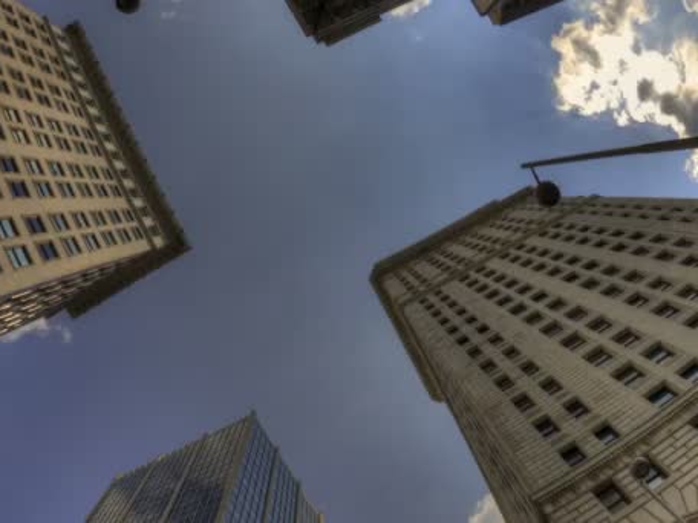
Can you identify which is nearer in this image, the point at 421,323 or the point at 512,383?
the point at 512,383

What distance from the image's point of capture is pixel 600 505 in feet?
82.0

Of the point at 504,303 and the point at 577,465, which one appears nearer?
the point at 577,465

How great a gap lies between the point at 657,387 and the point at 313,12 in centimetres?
2890

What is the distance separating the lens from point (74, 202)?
150 ft

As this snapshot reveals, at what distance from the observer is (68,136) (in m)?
52.6

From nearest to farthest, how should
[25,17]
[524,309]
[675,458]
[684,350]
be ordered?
[675,458]
[684,350]
[524,309]
[25,17]

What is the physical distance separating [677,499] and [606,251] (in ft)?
103

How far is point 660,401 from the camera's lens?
2854 cm

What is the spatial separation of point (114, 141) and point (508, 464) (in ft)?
183

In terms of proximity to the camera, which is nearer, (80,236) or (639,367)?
(639,367)

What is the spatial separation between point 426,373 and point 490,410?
134 ft

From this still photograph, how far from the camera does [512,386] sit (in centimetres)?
3753

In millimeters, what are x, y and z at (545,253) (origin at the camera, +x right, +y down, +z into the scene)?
(20356, -877, 59044)

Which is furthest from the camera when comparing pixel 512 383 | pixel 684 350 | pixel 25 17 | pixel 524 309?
pixel 25 17

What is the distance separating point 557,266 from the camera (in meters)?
52.3

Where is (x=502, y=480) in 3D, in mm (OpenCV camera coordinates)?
(10539, 15167, 38892)

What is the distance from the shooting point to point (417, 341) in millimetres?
60960

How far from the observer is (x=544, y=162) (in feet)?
51.9

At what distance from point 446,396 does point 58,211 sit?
125 ft

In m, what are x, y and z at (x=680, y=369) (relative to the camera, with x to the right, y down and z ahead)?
(16.96, 5.55, 29.70)

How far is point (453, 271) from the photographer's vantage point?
68.7 m

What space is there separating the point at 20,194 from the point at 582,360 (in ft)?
133
